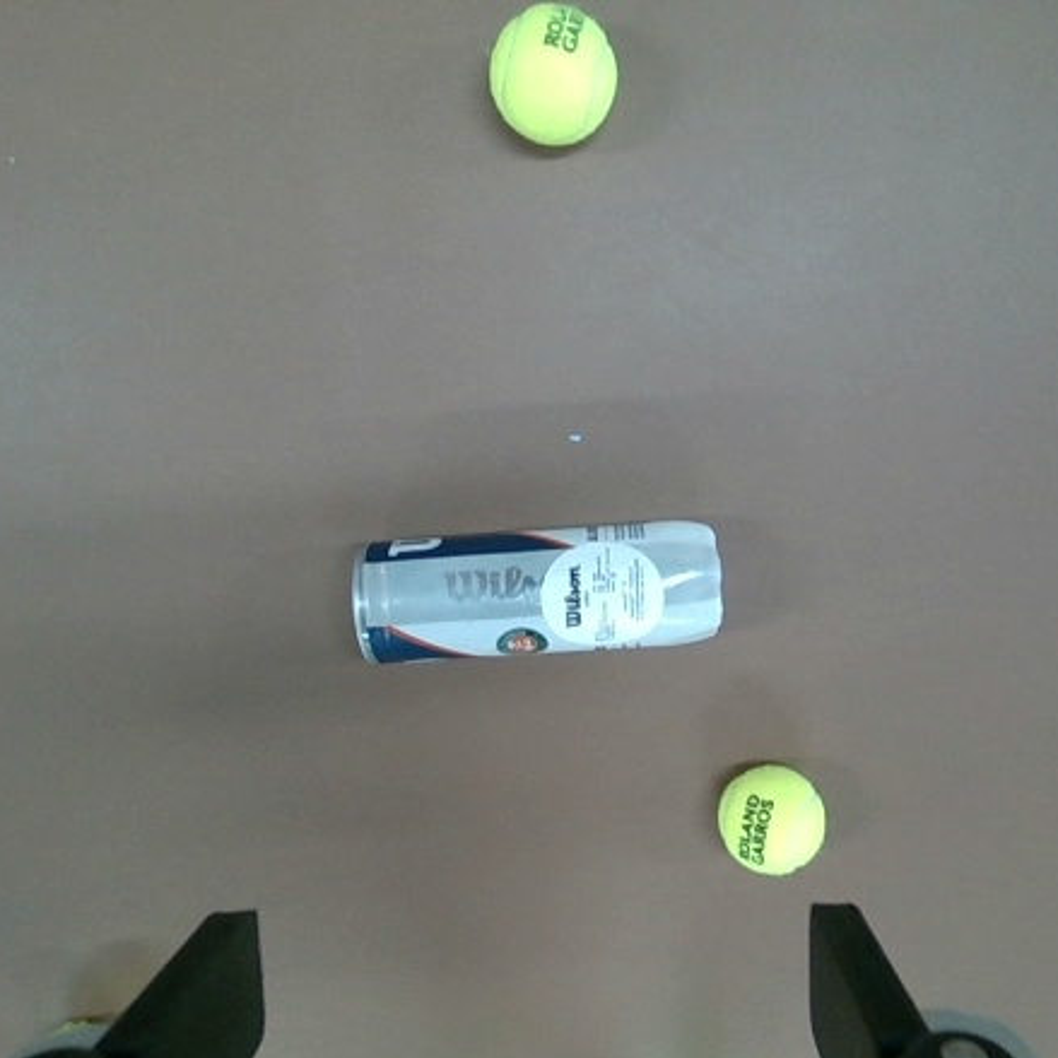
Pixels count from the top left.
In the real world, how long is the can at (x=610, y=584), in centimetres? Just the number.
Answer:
21.2
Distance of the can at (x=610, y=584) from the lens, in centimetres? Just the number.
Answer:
53.1
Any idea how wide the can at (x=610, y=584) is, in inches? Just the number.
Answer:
2.8
